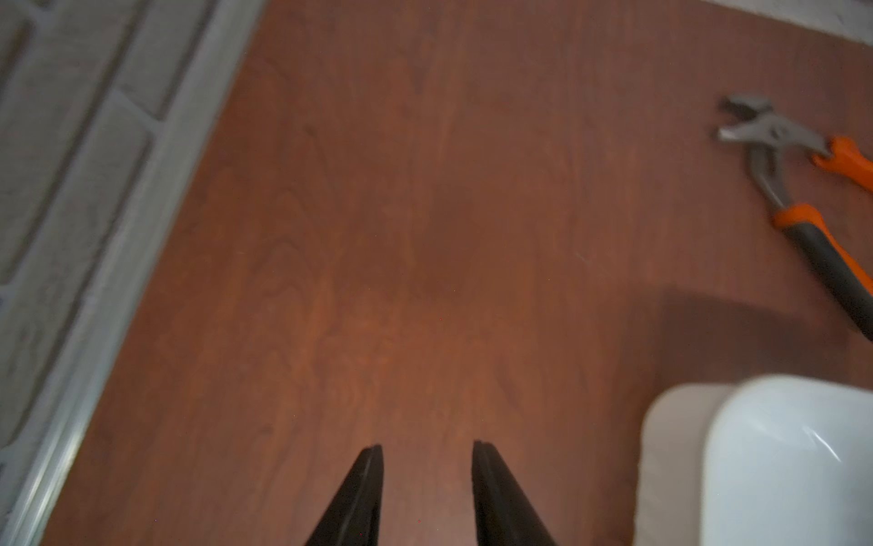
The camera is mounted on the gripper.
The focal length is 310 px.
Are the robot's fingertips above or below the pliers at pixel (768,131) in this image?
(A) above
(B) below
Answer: B
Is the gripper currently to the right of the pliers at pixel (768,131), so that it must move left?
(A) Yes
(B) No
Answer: B
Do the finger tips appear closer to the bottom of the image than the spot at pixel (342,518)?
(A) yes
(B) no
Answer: B
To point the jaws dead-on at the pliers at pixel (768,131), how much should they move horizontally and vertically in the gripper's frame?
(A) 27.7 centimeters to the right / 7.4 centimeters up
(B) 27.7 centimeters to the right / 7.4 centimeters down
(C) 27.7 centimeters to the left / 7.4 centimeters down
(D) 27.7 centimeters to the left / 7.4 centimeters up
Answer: A
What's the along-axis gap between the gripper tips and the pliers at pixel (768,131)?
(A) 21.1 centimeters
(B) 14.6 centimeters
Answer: A
